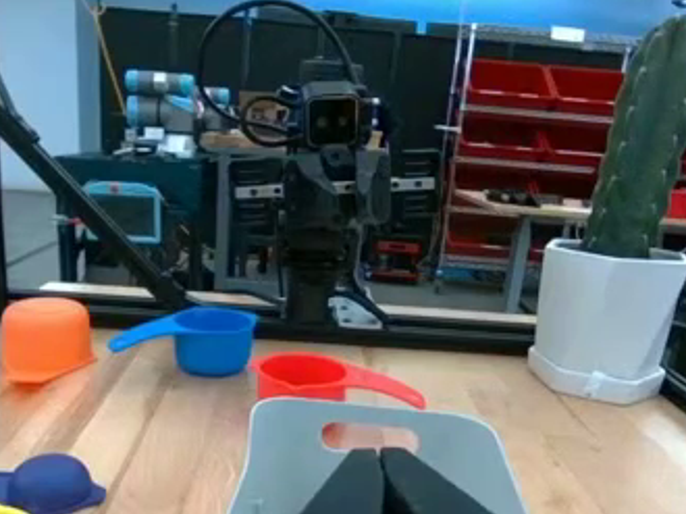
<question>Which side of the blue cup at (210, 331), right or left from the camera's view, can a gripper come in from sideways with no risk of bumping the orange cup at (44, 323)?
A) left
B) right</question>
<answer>B) right</answer>
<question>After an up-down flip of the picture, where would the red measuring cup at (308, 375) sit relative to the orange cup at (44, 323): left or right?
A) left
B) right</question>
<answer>B) right</answer>
